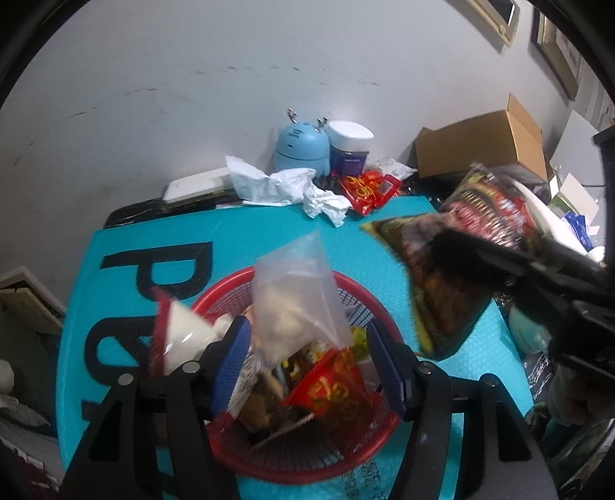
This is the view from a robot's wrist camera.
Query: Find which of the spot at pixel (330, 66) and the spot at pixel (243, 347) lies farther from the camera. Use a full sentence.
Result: Ranking the spot at pixel (330, 66) and the spot at pixel (243, 347) by depth, the farther comes out as the spot at pixel (330, 66).
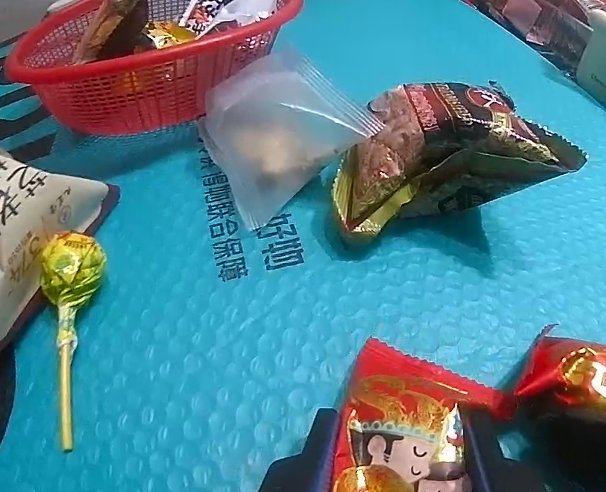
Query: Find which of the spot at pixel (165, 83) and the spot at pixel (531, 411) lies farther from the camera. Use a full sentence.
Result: Ranking the spot at pixel (165, 83) and the spot at pixel (531, 411) by depth, the farther comes out as the spot at pixel (165, 83).
